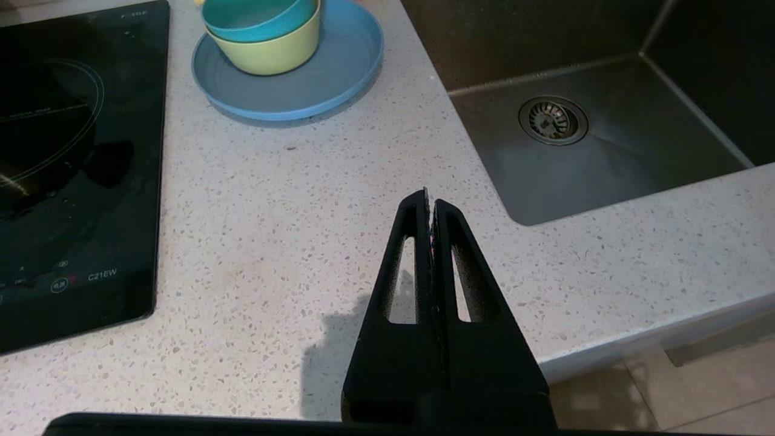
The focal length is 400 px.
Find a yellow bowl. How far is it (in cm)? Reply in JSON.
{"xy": [264, 58], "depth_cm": 39.5}
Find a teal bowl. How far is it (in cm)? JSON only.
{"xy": [270, 25], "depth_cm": 37.2}
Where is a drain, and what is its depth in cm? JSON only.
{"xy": [553, 120], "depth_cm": 69.1}
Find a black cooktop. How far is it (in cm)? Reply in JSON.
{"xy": [82, 61], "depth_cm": 44.5}
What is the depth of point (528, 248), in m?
0.315
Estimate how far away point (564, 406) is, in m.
1.036
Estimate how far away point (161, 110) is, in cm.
40.2
